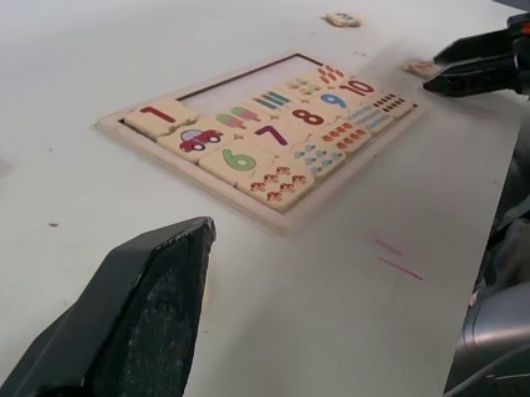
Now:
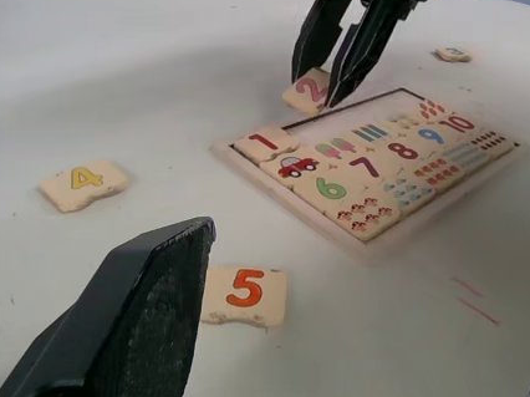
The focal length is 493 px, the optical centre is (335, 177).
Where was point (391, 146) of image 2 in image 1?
[295, 112]
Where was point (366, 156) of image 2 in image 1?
[271, 124]
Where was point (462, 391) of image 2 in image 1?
[398, 348]
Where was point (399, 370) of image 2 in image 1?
[336, 337]
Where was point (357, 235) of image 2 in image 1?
[274, 206]
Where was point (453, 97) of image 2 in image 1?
[350, 62]
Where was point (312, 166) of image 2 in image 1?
[216, 137]
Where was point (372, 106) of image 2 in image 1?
[269, 73]
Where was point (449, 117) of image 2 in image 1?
[349, 81]
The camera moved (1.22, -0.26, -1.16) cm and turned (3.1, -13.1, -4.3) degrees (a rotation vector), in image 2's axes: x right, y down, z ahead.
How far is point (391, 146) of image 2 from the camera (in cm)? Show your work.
Match in image 1: (295, 112)
Lens distortion: small
Corrected for the turn = (295, 112) rotated by (-3.1, 13.1, 4.3) degrees = (412, 140)
Parallax in x = 412 - 391 = 21 px
Pixels from centre = 412 - 335 = 77 px
Depth = (focal length * move right - pixels from centre * move ahead) / parallax = (493 * 1.22 - 77 * (-1.16)) / 21 = (601.46 - (-89.32)) / 21 = 690.78 / 21 = 32.9 cm
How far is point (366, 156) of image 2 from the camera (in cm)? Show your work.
Match in image 1: (271, 124)
Lens distortion: small
Corrected for the turn = (271, 124) rotated by (-3.1, 13.1, 4.3) degrees = (387, 151)
Parallax in x = 387 - 366 = 21 px
Pixels from centre = 387 - 335 = 52 px
Depth = (focal length * move right - pixels from centre * move ahead) / parallax = (493 * 1.22 - 52 * (-1.16)) / 21 = (601.46 - (-60.32)) / 21 = 661.78 / 21 = 31.5 cm
